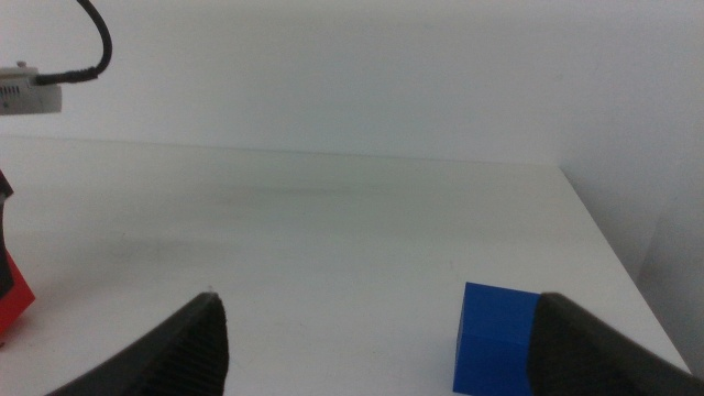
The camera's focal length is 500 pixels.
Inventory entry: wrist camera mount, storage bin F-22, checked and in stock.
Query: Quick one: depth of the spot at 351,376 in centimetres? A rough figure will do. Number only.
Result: 32
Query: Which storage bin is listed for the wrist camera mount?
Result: The wrist camera mount is listed in storage bin F-22.
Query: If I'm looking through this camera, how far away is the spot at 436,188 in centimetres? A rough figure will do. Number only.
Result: 57
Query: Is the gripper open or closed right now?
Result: The gripper is open.
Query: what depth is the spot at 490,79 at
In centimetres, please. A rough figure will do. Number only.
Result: 59
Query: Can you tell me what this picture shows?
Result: Two dark gripper fingers reach over a plain white surface with a blue block at the lower right, a partly visible red object at the left edge, and a pale device with a dark cable at the upper left.
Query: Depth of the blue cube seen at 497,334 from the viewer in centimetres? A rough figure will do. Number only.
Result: 28
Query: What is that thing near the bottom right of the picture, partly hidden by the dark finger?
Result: It is a blue block.
